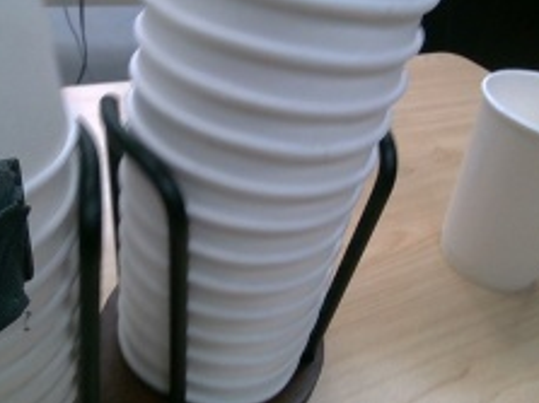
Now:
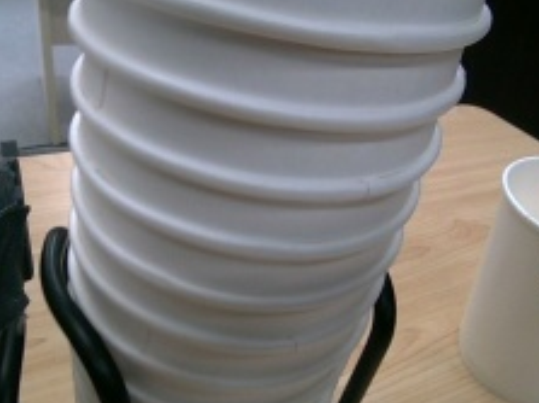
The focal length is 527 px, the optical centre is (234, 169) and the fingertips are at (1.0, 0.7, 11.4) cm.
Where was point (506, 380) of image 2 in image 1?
[481, 268]
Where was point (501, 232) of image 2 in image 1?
[479, 137]
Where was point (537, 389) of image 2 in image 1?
[508, 273]
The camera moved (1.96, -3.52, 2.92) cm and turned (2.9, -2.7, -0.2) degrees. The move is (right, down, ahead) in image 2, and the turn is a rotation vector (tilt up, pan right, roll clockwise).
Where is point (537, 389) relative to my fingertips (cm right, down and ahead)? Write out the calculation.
Match in image 1: (508, 273)
Lens distortion: small
With the camera's turn undone = (508, 273) rotated by (-2.9, 2.7, 0.2) degrees = (543, 305)
Disparity in y = 305 - 389 = -84 px
Pixels from centre = 305 - 169 = 136 px
Depth = (focal length · move down - pixels from centre · move ahead) / disparity = (527 · (-3.52) - 136 · 2.92) / (-84) = (-1855.04 - 397.12) / (-84) = -2252.16 / (-84) = 26.8 cm
Right of the camera ≈ 15.6 cm
Down from the camera ≈ 11.4 cm
From the fingertips = (right, down, depth) - fingertips = (15.6, 11.4, 26.8) - (1.0, 0.7, 11.4) = (14.6, 10.7, 15.4) cm
Between the fingers? no
